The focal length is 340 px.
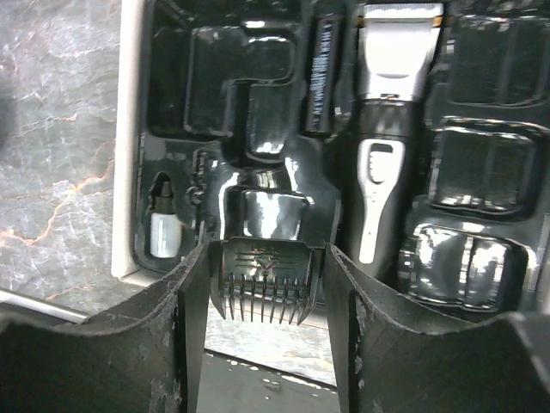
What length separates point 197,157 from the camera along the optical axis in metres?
0.22

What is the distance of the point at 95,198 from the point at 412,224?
0.897 feet

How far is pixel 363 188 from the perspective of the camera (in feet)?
0.65

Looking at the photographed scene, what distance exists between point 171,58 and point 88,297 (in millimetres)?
239

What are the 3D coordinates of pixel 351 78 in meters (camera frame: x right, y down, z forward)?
(0.046, -0.075, 0.195)

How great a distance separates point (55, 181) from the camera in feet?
1.05

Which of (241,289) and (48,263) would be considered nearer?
(241,289)

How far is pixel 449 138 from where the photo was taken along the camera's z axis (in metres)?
0.18

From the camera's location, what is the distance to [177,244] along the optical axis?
234 millimetres

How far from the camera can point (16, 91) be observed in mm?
322

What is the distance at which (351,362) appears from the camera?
0.227 feet

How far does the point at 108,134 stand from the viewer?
29.9 centimetres

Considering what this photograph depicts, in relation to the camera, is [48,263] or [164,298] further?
[48,263]

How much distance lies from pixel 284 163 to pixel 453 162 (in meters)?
0.10

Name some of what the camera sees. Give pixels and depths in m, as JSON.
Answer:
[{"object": "comb attachment", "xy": [264, 288], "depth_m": 0.141}]

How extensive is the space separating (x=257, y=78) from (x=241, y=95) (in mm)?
17

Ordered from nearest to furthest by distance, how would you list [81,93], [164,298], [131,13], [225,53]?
[164,298], [131,13], [225,53], [81,93]

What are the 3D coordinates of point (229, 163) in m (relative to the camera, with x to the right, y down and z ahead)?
(-0.029, -0.029, 0.218)
